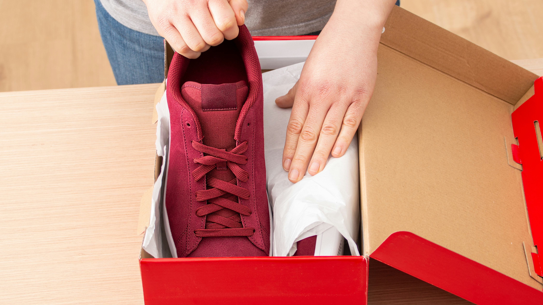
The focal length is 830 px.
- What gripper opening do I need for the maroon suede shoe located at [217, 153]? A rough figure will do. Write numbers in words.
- Ten centimetres.
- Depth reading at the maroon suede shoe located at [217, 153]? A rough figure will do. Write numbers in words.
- Eighty-seven centimetres.
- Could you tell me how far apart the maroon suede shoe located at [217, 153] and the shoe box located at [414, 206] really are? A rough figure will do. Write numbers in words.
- Twenty-one centimetres.
